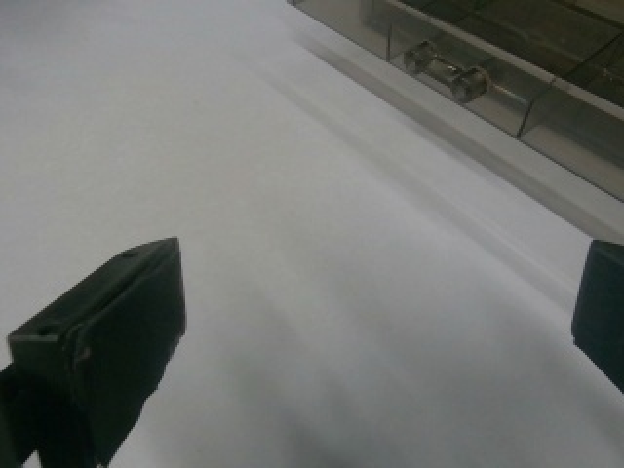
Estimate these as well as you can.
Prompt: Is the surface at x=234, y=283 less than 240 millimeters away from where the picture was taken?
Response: yes

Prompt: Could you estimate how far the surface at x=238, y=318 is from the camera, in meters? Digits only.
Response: 0.157

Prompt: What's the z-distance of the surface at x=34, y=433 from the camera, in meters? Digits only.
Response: 0.060

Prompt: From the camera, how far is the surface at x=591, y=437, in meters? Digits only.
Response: 0.127

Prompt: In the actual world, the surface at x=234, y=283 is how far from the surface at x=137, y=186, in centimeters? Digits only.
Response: 7.3

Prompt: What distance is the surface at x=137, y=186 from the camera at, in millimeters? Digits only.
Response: 198

